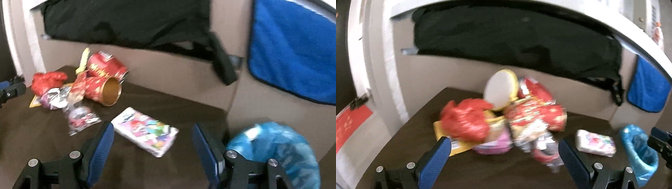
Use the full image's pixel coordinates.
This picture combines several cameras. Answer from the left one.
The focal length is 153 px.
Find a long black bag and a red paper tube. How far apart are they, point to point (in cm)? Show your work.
Long black bag: at (128, 17), depth: about 32.2 cm
Red paper tube: at (101, 89), depth: about 30.4 cm
Difference across the image: about 17.0 cm
Depth difference = 32.2 - 30.4 = 1.8 cm
Distance = sqrt(difference across the image^2 + depth difference^2) = sqrt(17.0^2 + 1.8^2) = 17.1 cm
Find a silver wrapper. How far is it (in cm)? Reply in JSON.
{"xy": [81, 117], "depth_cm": 28.4}
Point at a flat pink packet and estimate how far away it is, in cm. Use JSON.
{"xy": [146, 131], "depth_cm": 24.6}
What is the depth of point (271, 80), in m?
0.226
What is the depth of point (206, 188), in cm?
17.6
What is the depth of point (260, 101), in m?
0.265
